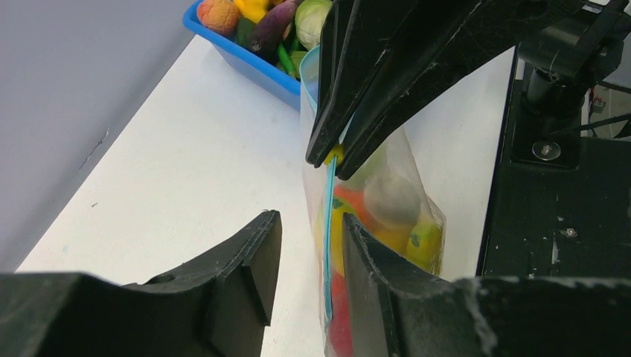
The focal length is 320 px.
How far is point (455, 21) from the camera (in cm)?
11.2
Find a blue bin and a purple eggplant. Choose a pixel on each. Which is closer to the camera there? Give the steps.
Blue bin: at (253, 66), depth ≈ 44.9 cm
Purple eggplant: at (266, 36), depth ≈ 49.6 cm
Depths: 44.9 < 49.6
Closer to the camera: blue bin
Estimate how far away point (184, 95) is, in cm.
67.5
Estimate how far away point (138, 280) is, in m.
0.473
